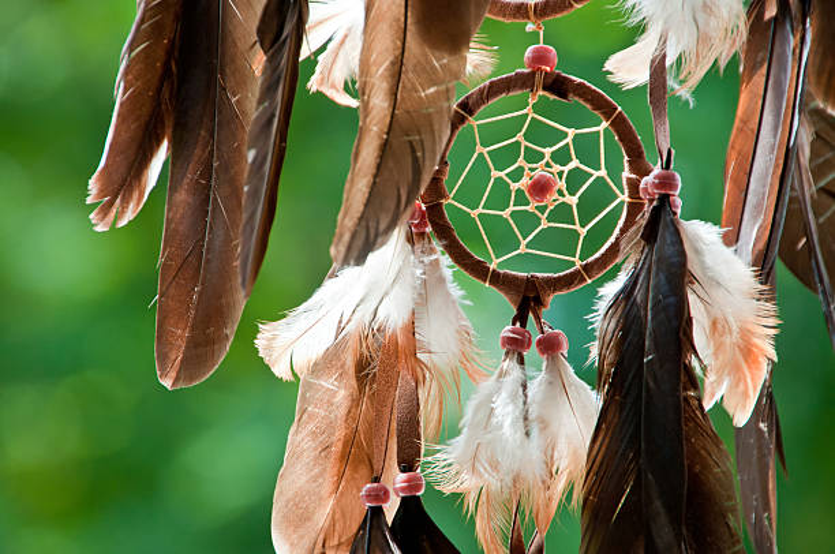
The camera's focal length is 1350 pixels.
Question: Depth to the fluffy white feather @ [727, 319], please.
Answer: 36.7 cm.

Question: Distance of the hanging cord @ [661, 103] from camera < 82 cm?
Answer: Yep.

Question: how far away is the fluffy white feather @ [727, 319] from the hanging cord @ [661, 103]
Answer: 6.1 cm.

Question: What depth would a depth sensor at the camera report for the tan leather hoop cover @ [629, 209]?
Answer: 40.4 cm.

